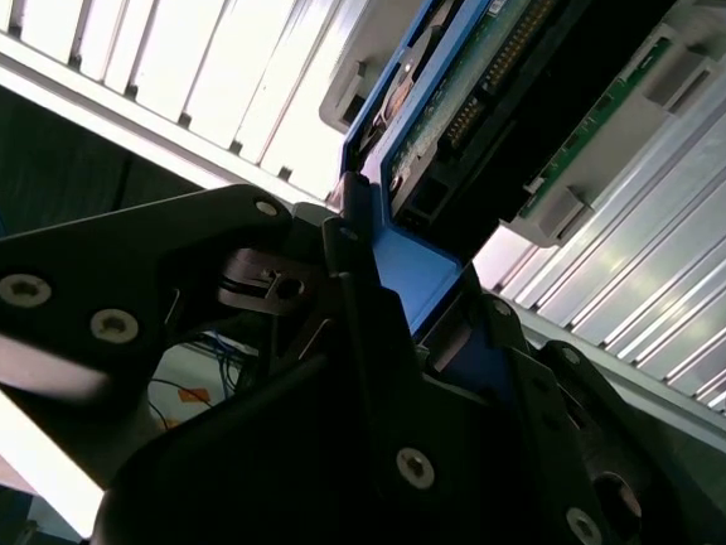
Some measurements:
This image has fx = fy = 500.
1. How far off is the surface at [274, 327] from whoever took this picture?
approx. 11.0 cm
2. How far off is the surface at [371, 8] from whoever took this picture?
approx. 30.5 cm
3. How far off is the surface at [468, 25] from whoever took this picture?
approx. 13.9 cm
